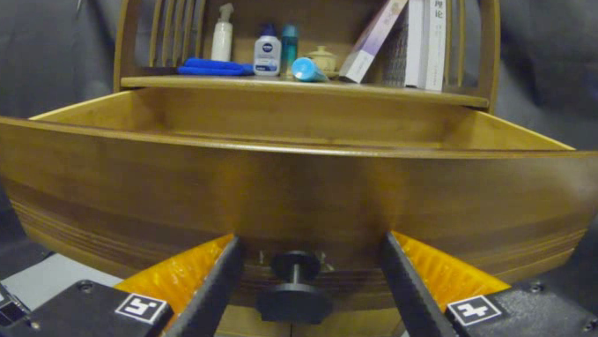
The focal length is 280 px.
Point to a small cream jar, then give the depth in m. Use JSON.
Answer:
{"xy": [324, 59], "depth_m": 0.556}

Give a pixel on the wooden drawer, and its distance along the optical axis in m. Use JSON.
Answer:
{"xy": [303, 193], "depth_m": 0.139}

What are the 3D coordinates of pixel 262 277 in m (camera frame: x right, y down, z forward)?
(-0.024, 0.079, 0.166)

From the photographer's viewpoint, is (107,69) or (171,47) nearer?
(171,47)

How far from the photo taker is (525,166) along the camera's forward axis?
13.1cm

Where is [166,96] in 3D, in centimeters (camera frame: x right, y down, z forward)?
(-21.0, -12.1, 39.7)

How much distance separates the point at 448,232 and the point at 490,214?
0.101ft

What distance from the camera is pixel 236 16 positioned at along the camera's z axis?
23.30 inches

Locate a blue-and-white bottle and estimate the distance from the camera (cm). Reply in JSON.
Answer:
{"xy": [268, 55], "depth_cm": 58.6}

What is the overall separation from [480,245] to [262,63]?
58.6 centimetres

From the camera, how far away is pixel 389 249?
0.137 m

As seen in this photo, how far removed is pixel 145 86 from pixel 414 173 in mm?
360

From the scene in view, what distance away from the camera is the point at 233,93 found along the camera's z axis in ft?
1.274

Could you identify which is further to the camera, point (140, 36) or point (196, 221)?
point (140, 36)

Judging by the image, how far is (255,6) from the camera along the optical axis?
58.3 centimetres

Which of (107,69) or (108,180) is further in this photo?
(107,69)

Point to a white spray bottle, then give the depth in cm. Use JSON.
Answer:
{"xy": [222, 34], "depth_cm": 56.7}

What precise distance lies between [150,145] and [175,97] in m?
0.310

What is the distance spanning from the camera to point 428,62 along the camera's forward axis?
450mm

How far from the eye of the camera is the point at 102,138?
5.13 inches

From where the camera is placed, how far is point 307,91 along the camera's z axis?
34.3 cm
